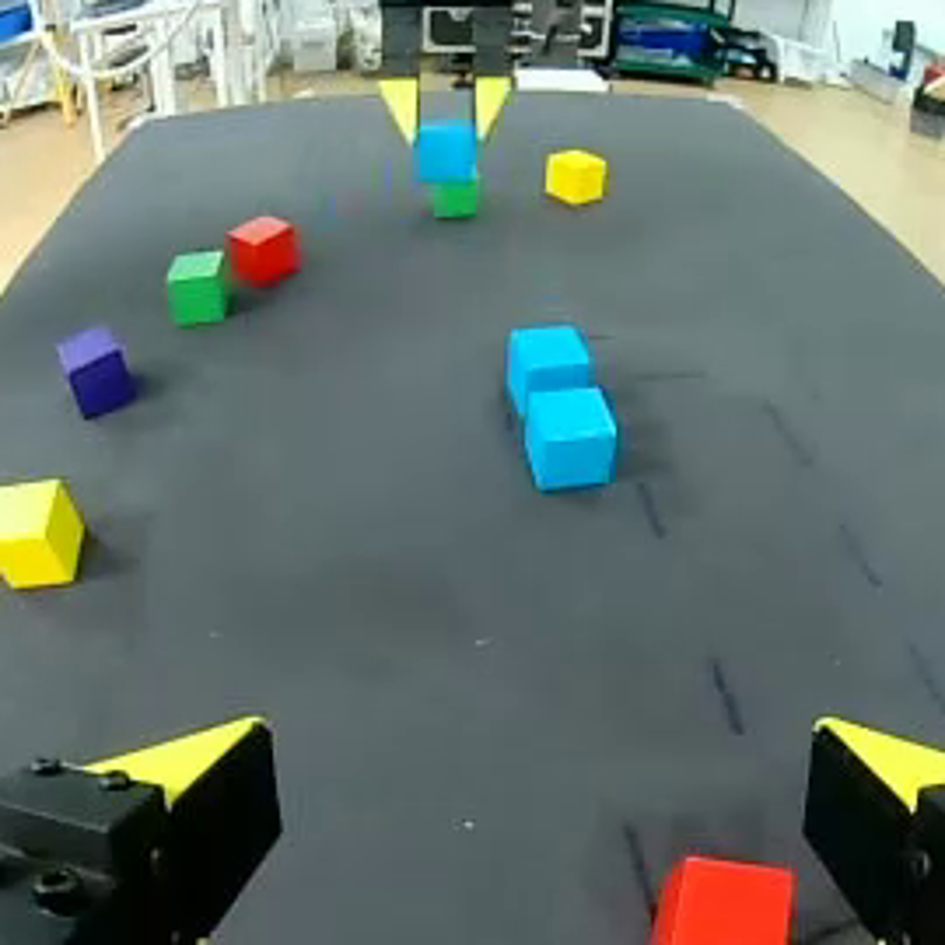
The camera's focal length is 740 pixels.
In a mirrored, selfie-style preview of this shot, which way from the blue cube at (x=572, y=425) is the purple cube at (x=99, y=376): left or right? right
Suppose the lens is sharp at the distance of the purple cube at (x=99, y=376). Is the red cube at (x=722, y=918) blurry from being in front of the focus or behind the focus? in front of the focus
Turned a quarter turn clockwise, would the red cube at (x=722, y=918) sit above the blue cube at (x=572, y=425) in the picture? no
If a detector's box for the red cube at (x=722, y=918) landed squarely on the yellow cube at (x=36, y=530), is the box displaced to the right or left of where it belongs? left
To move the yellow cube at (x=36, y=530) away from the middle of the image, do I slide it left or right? left
